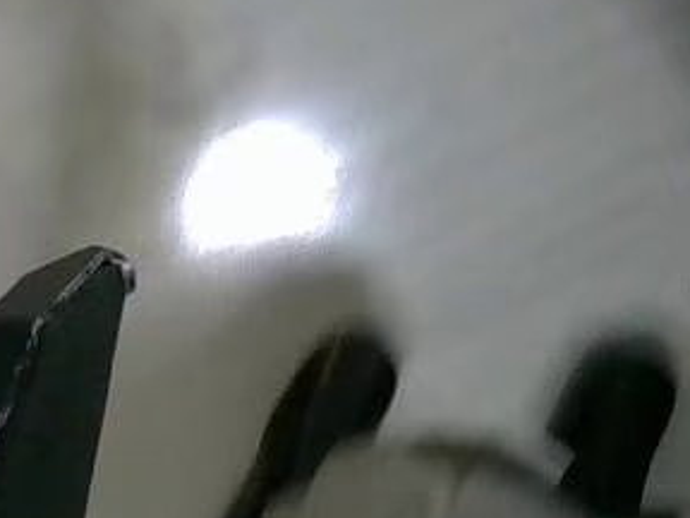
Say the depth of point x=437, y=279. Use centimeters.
61.2
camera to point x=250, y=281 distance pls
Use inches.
23.7
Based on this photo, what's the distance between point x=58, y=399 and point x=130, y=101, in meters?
0.512
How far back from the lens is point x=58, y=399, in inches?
3.5
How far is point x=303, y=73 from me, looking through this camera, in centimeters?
58.7
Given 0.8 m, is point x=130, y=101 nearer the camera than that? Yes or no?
Yes
